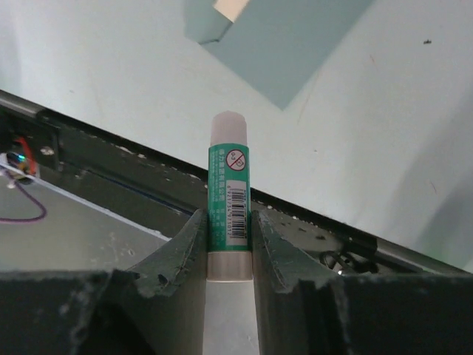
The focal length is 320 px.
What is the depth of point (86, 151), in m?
0.444
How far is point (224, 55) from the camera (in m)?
0.317
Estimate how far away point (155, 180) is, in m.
0.425
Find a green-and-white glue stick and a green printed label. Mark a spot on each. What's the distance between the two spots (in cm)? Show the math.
Green-and-white glue stick: pixel (229, 269), depth ~ 12.6 cm
Green printed label: pixel (229, 171), depth ~ 14.0 cm
Gap in the image plane ~ 3.9 cm
Depth gap = 14.0 - 12.6 = 1.4 cm
Straight-line distance = sqrt(gap in the image plane**2 + depth gap**2) = sqrt(3.9**2 + 1.4**2) = 4.1 cm
